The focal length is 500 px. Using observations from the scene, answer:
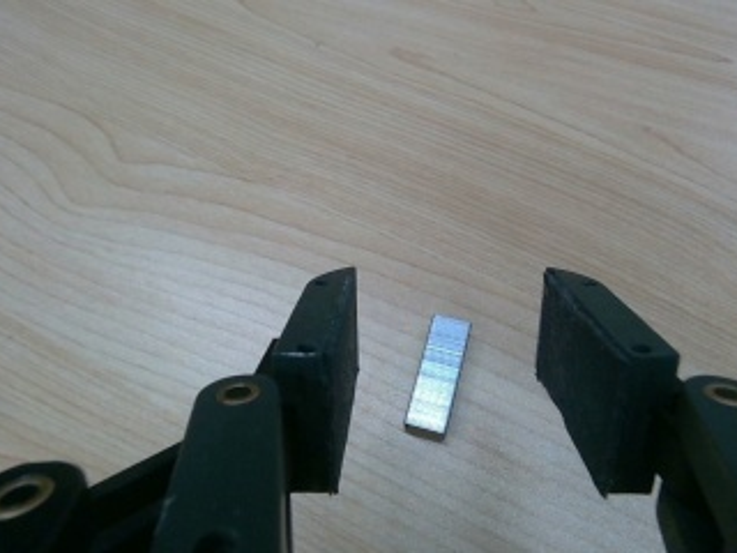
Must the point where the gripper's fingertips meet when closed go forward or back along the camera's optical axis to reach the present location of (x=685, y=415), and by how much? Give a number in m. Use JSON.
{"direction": "back", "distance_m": 0.050}

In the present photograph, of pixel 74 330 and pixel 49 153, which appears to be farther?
pixel 49 153

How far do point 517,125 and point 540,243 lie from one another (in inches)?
2.25

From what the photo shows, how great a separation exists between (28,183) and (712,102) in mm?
284

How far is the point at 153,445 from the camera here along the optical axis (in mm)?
156

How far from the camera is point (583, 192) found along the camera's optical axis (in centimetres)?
18.4

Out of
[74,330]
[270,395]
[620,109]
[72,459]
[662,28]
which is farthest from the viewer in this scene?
[662,28]

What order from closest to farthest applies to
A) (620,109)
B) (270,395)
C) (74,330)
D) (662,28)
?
(270,395) < (74,330) < (620,109) < (662,28)

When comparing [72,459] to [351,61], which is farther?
[351,61]

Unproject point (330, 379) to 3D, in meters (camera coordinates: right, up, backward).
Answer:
(-0.006, -0.015, -0.075)

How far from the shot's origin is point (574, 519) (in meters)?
0.13

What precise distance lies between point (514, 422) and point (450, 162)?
10.2 cm

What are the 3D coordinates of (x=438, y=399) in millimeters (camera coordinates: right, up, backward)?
(21, -36, -146)

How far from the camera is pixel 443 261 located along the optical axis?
176 mm

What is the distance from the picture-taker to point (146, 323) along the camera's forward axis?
0.17 m

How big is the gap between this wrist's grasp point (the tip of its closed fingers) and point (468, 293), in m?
0.06

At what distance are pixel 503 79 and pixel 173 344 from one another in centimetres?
17.1

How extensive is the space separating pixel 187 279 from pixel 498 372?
11.2 centimetres

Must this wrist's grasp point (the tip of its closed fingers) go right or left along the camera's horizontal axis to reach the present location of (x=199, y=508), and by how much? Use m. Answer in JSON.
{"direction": "left", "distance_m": 0.035}

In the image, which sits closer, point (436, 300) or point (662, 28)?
point (436, 300)

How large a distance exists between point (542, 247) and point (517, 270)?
1.4 centimetres

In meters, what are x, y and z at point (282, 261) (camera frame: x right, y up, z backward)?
(-0.031, 0.005, -0.182)

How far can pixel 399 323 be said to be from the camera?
166 millimetres

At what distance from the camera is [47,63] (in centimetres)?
24.6

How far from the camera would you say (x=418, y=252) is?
0.586 feet

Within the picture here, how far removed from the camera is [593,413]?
7.3 cm

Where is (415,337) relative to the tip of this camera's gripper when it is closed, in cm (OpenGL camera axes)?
(-0.2, -1.4, -5.2)
